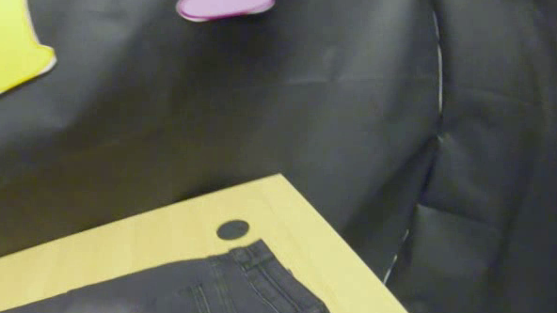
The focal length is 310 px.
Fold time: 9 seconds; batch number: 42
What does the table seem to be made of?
It seems to be made of light-coloured wood or a wood-look laminate.
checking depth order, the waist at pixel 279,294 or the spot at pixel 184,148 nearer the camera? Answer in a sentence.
Comparing how far the waist at pixel 279,294 and the spot at pixel 184,148 are from the camera, the nearer is the waist at pixel 279,294.
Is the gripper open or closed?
I can't tell, because no gripper is clearly visible in the photo.
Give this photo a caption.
Dark trousers lying on a pale table in front of a black sheet backdrop.
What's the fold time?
9 seconds
